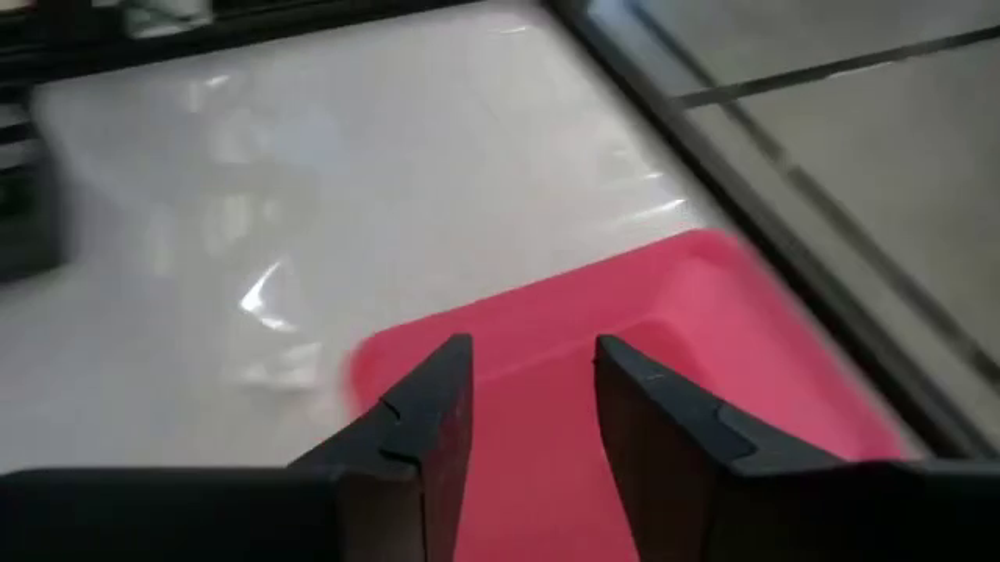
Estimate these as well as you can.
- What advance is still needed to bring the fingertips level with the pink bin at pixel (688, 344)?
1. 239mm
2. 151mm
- 2. 151mm
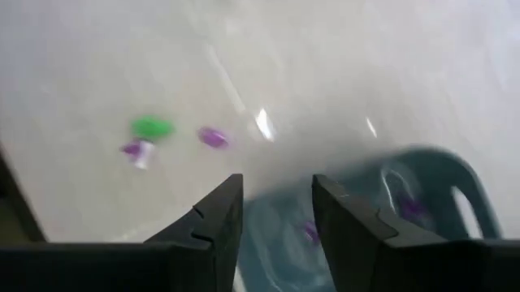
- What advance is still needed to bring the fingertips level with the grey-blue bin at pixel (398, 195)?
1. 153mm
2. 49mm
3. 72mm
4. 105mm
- 3. 72mm
